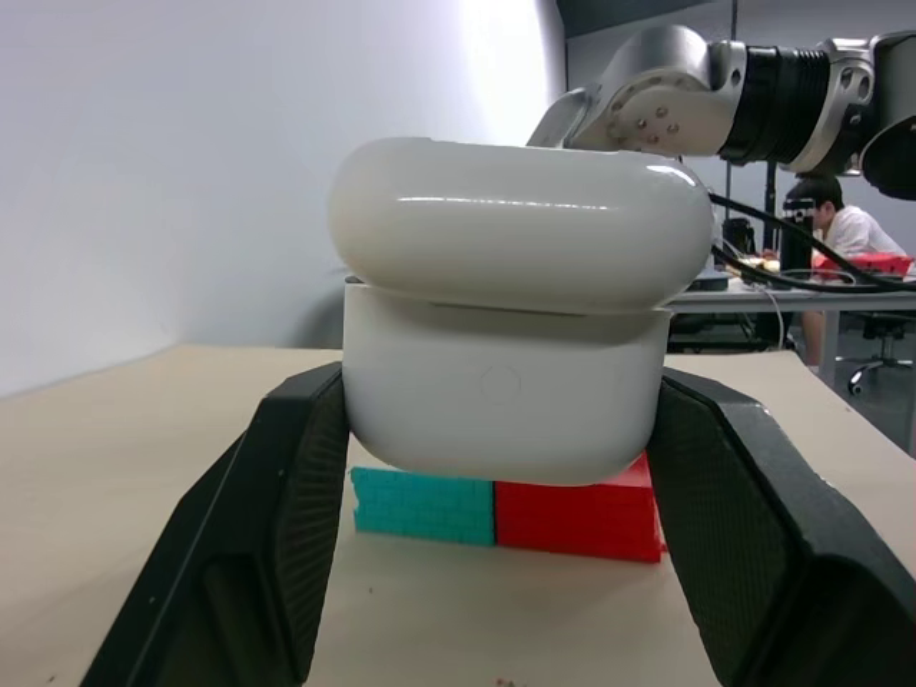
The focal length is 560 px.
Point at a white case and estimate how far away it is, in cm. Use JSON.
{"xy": [504, 345], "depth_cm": 8.2}
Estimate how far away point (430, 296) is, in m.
0.079
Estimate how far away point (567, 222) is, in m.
0.070
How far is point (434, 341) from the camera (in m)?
0.083
